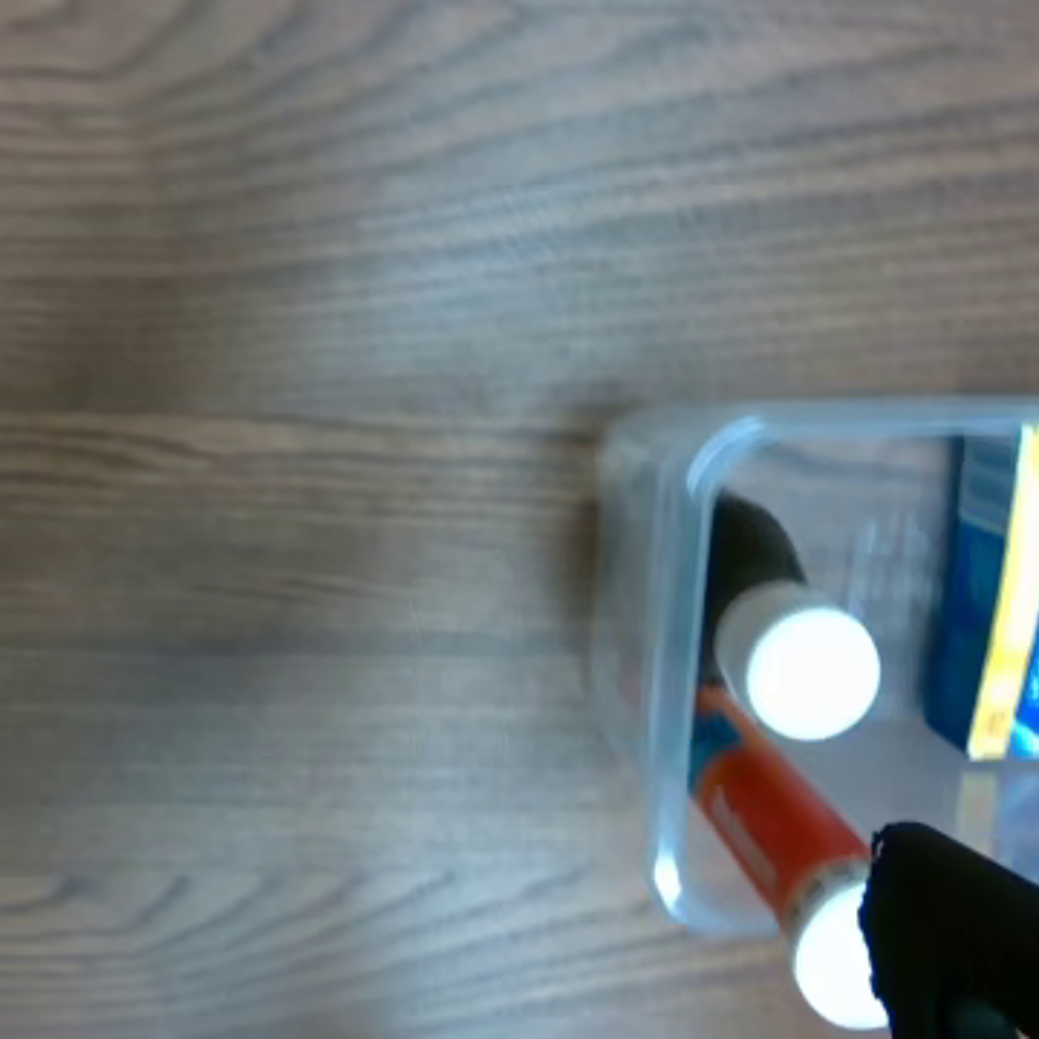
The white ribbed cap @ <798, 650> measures 3.7 cm across.
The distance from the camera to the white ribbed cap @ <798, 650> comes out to 19.8 cm.
